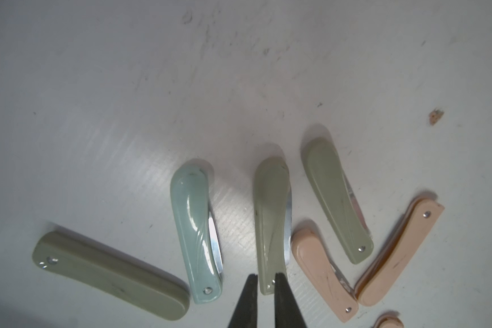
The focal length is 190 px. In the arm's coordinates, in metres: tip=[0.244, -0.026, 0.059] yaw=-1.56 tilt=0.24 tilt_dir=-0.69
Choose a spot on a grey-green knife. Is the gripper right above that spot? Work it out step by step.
Grey-green knife: pixel (272, 223)
Going straight down, the gripper lands at: (243, 225)
Error right in the picture: about 0.019 m
Error up in the picture: about 0.006 m
Picture right, in the arm's axes = (cos(yaw), sin(yaw)) = (cos(-1.56), sin(-1.56)) = (0.011, -1.000)
Picture up, in the arm's axes = (-sin(yaw), cos(yaw)) = (1.000, 0.011)
Move = error right * picture right + error up * picture up = 0.019 * (0.011, -1.000) + 0.006 * (1.000, 0.011) = (0.006, -0.019) m
Target = tip + move = (0.244, -0.026) + (0.006, -0.019) = (0.250, -0.045) m
Distance to move = sqrt(0.006^2 + (-0.019)^2) = 0.01992 m
Lined up (within 0.02 m)? 0.01992 < 0.02, so yes
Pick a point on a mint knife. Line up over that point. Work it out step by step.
Mint knife: pixel (195, 232)
Going straight down, the gripper lands at: (243, 225)
Error right in the picture: about -0.032 m
Error up in the picture: about 0.001 m
Picture right, in the arm's axes = (cos(yaw), sin(yaw)) = (cos(-1.56), sin(-1.56)) = (0.011, -1.000)
Picture up, in the arm's axes = (-sin(yaw), cos(yaw)) = (1.000, 0.011)
Move = error right * picture right + error up * picture up = -0.032 * (0.011, -1.000) + 0.001 * (1.000, 0.011) = (0.001, 0.032) m
Target = tip + move = (0.244, -0.026) + (0.001, 0.032) = (0.245, 0.006) m
Distance to move = sqrt(0.001^2 + 0.032^2) = 0.032 m
Lined up already (within 0.02 m)? 0.032 >= 0.02, so no
